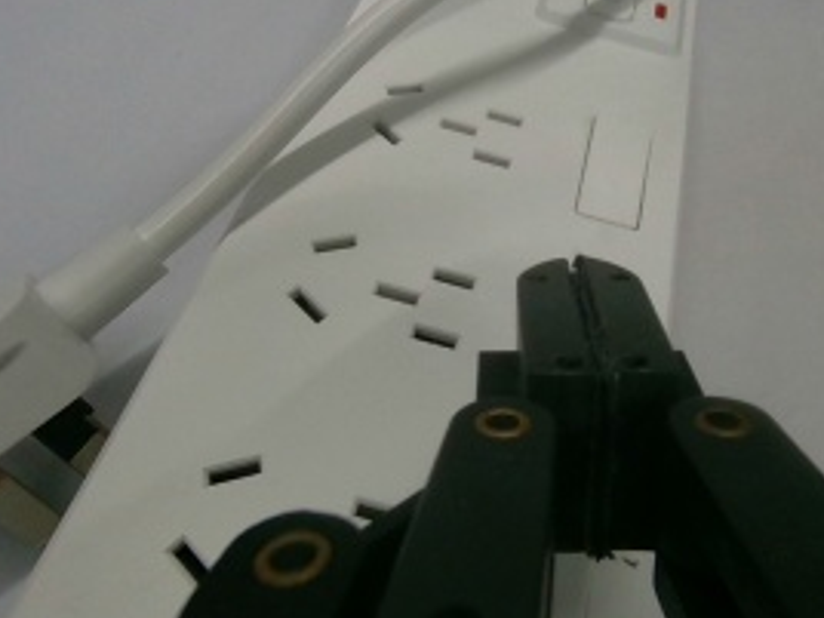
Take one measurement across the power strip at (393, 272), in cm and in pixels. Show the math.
Physical size ≈ 15.7 cm
Endpoints: (80, 493), (691, 63)
Size in the image = √((691 − 80)² + (493 − 63)²) = 747 px
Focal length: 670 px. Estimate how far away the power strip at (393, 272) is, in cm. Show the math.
Distance from the camera = focal length × physical size ÷ size in the image = 670 × 15.7 ÷ 747 = 14.1 cm
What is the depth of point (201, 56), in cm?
17.7
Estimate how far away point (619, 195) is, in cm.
14.3
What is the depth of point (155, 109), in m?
0.166
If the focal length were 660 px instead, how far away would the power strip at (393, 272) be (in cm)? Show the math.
Distance from the camera = focal length × physical size ÷ size in the image = 660 × 15.7 ÷ 747 = 13.9 cm
